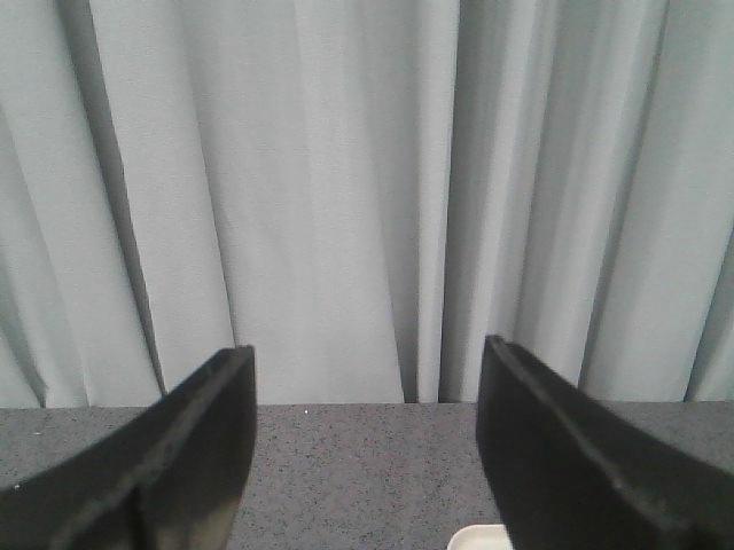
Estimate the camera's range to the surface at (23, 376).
643mm from the camera.
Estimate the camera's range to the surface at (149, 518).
69mm from the camera.
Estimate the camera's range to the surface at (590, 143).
580mm from the camera.
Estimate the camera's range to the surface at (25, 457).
585mm from the camera.
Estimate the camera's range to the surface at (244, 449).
104mm from the camera.
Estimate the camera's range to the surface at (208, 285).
594mm from the camera.
